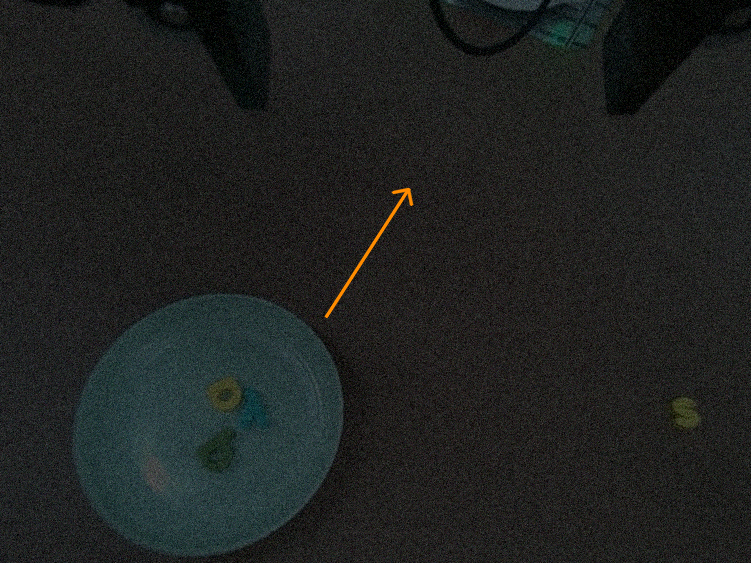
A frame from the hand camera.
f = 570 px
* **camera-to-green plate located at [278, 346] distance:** 470mm
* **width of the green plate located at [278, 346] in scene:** 197mm
